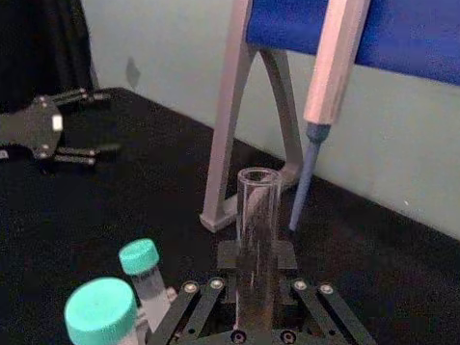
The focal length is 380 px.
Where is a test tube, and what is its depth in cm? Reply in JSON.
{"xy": [101, 307], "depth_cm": 18.9}
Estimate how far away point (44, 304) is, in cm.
34.3
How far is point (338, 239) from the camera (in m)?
0.41
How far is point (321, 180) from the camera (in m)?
0.51
